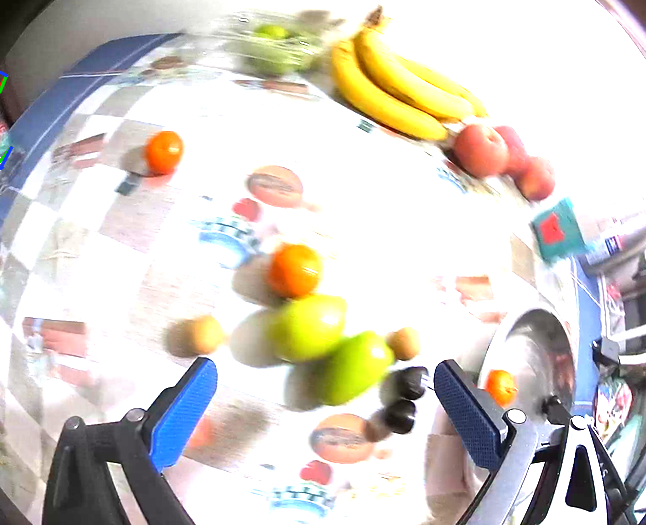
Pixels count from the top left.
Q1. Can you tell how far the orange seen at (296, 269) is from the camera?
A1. 156 mm

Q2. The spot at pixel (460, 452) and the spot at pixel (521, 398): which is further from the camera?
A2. The spot at pixel (521, 398)

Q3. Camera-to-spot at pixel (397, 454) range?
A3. 156 mm

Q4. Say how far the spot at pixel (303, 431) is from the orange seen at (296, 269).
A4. 109 mm

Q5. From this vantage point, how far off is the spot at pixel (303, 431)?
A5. 149 mm

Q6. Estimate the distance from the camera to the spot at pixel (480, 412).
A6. 65 mm

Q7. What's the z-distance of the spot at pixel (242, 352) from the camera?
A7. 159 mm

